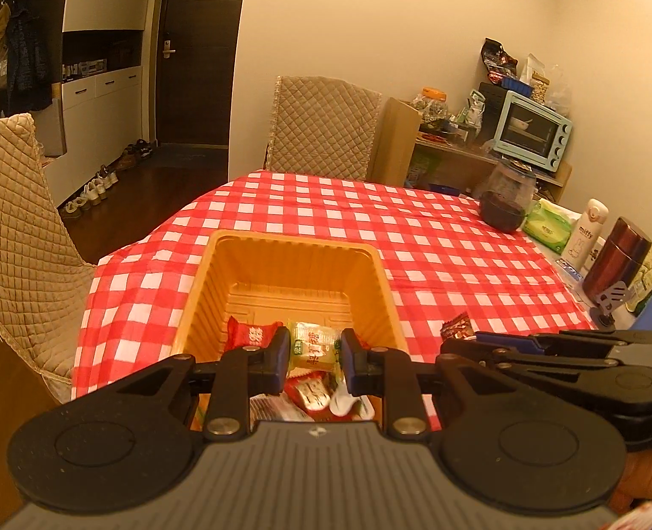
Question: Roughly how far is the spot at (238, 212) from the spot at (496, 119) in the actual scene? Measure in m. Round it. Return JSON.
Answer: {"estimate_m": 1.23}

Question: I want to know how far the spot at (496, 119) is from the camera. Measure in m. Round it. Return JSON.
Answer: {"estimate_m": 1.16}

Question: Is it the case that the spot at (238, 212) lies farther from the camera than the spot at (235, 115)? Return JSON.
Answer: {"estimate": false}

Question: Of the spot at (304, 58) and the spot at (491, 390), which one is farther from the camera? Return JSON.
Answer: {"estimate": "spot at (304, 58)"}

Question: distance camera the spot at (452, 193)
Measure in m. Round it. Return JSON.
Answer: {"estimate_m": 1.48}

Question: I'd like the distance from the camera to the spot at (449, 16). Measure in m. Round it. Return JSON.
Answer: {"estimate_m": 1.09}

